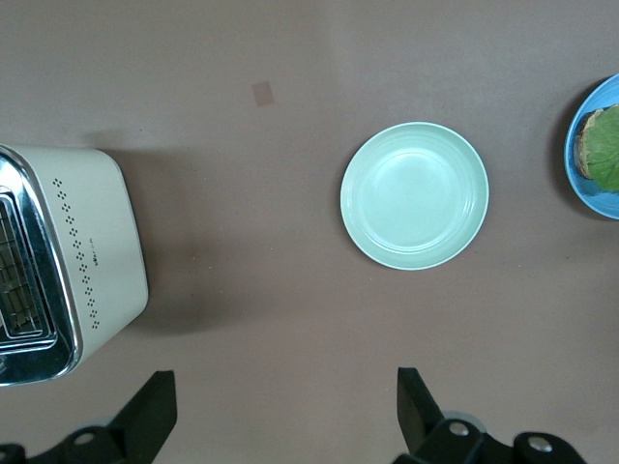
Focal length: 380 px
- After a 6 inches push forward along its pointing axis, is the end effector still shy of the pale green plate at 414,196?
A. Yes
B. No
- A
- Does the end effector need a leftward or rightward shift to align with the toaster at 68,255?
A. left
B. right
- A
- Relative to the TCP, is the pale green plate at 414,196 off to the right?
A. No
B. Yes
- B
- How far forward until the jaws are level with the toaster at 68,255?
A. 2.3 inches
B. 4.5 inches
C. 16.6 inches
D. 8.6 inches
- D
